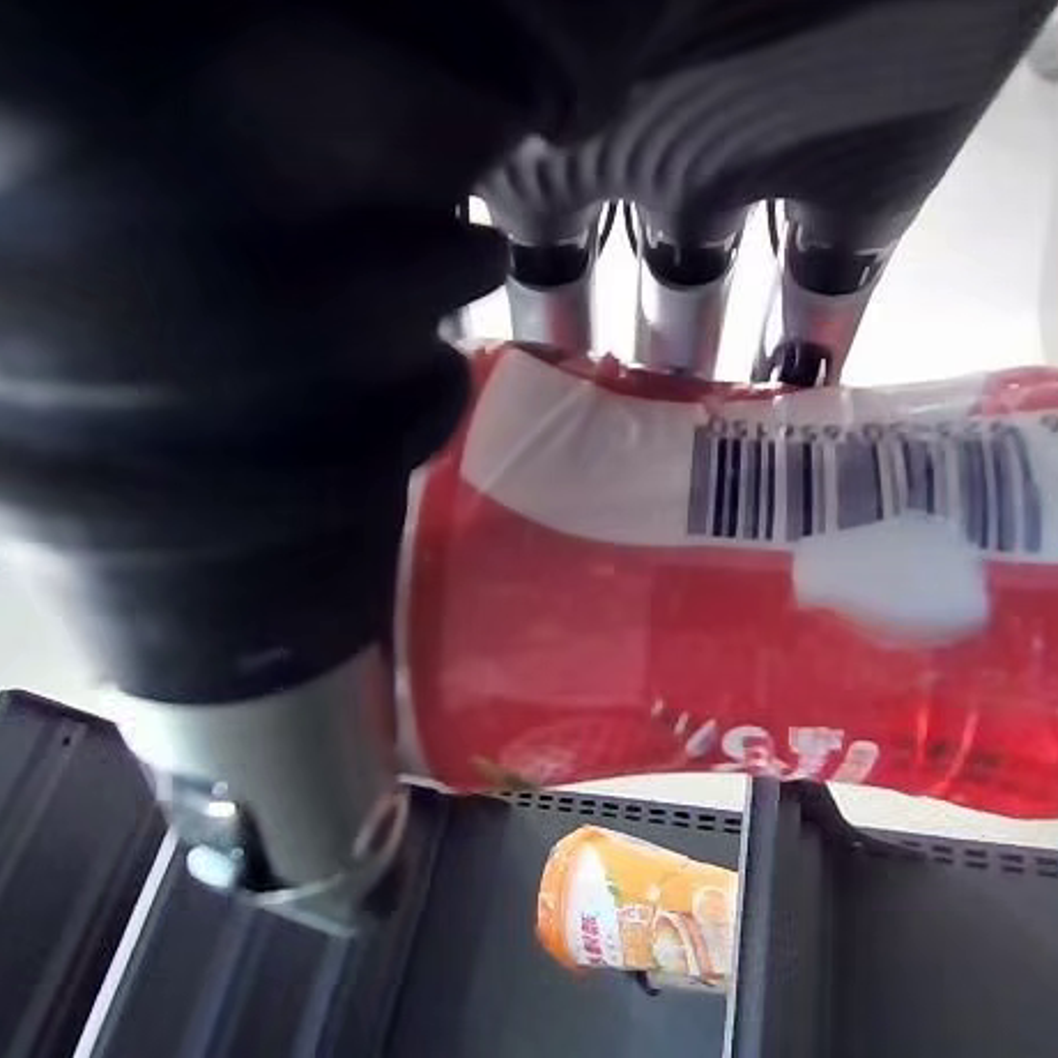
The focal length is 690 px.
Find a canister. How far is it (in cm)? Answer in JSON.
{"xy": [808, 622], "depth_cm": 8.3}
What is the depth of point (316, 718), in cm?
6.6
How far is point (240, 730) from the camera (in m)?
0.06
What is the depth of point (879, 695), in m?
0.08
